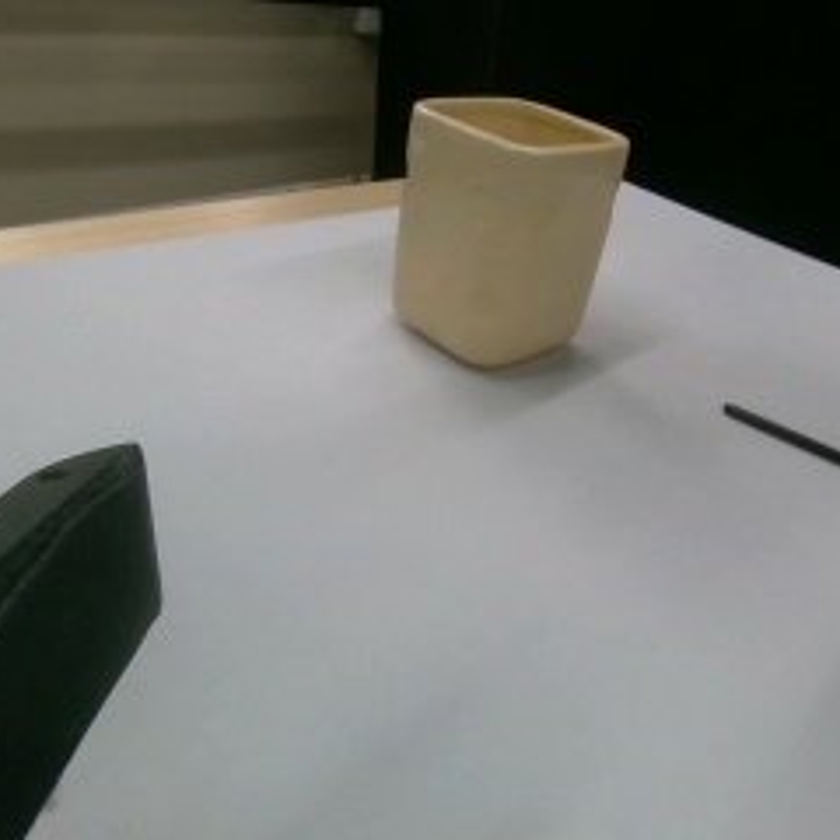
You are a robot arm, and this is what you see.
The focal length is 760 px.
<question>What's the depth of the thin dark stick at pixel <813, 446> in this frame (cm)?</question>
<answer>36.0</answer>
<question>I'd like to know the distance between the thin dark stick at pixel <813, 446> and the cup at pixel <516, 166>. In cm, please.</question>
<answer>19.3</answer>
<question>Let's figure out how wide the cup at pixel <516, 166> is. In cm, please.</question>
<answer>10.0</answer>
